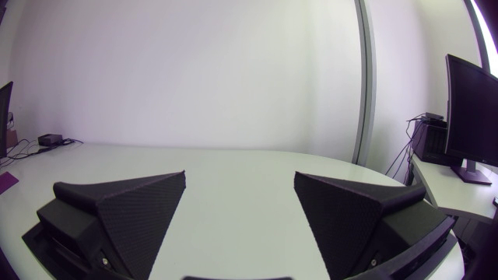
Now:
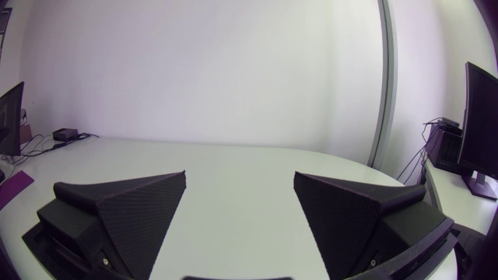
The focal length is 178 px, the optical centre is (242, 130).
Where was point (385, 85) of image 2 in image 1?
[364, 83]
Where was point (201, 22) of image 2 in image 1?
[185, 28]
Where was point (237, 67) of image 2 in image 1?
[219, 71]
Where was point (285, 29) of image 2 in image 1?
[265, 34]
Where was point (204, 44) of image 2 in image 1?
[187, 49]
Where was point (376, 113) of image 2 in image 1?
[357, 113]
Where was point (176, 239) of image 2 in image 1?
hidden
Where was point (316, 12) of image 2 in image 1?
[296, 17]
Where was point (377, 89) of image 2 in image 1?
[357, 89]
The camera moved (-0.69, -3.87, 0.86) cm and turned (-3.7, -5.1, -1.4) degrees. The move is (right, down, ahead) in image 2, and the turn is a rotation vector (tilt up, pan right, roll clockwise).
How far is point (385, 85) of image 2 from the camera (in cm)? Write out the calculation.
In image 1: (364, 83)
Lens distortion: too large to triangulate
Estimated depth ≈ 49.3 cm
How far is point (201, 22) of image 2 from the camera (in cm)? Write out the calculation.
In image 1: (185, 28)
Lens distortion: too large to triangulate
Estimated depth ≈ 65.6 cm
